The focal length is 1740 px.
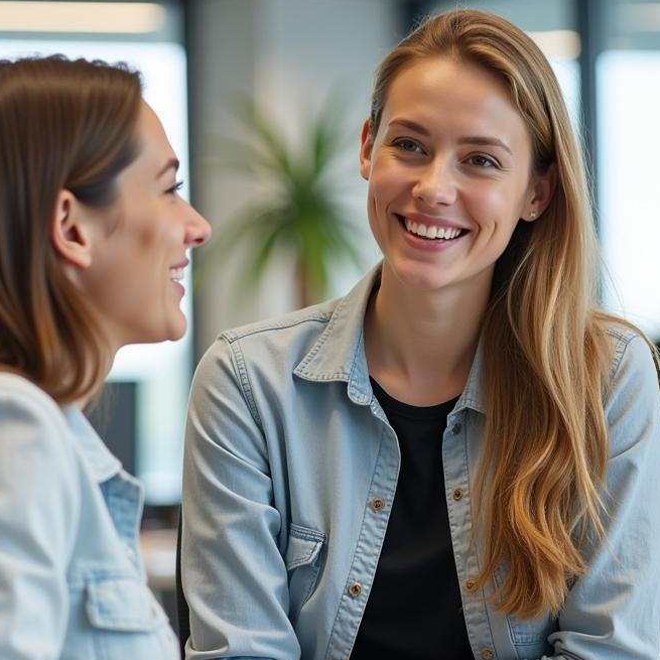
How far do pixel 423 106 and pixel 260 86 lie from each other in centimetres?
642

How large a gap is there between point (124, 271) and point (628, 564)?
0.80m

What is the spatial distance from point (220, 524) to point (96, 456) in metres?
0.54

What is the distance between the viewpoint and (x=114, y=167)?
161 cm

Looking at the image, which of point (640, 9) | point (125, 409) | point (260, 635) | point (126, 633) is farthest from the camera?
point (640, 9)

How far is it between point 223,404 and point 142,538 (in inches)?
123

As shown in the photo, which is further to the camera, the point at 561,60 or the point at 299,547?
the point at 561,60

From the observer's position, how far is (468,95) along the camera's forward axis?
2.20m

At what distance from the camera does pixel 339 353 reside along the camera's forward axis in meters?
2.24

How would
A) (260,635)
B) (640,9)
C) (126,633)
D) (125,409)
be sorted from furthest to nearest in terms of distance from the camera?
(640,9)
(125,409)
(260,635)
(126,633)

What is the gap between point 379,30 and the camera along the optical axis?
897 cm

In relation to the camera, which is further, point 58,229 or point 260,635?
point 260,635

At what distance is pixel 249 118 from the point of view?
27.9ft

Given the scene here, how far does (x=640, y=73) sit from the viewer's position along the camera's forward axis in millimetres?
7838

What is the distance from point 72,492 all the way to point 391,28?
25.5 feet

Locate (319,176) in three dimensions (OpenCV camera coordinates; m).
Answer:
(-0.05, -0.74, 8.39)

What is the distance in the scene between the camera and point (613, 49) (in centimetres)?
801

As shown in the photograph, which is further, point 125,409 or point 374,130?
point 125,409

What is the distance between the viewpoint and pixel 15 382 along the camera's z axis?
1.46 meters

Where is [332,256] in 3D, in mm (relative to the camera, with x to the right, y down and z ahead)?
(10, -344, 8172)

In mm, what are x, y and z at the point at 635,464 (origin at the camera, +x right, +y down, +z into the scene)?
(376, 165, 2138)

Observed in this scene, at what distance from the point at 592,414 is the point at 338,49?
6.77m

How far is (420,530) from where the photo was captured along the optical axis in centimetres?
216
